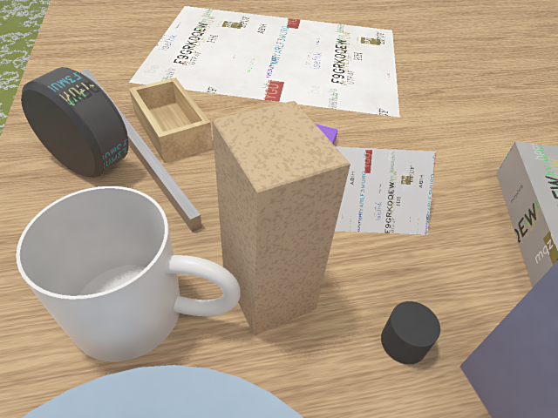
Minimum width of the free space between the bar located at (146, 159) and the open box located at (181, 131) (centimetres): 0.8 cm
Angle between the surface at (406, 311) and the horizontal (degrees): 0°
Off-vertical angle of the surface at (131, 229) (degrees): 2°
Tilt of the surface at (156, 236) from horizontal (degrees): 89°
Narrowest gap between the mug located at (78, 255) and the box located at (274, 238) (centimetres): 0.5 cm
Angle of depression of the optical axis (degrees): 47°
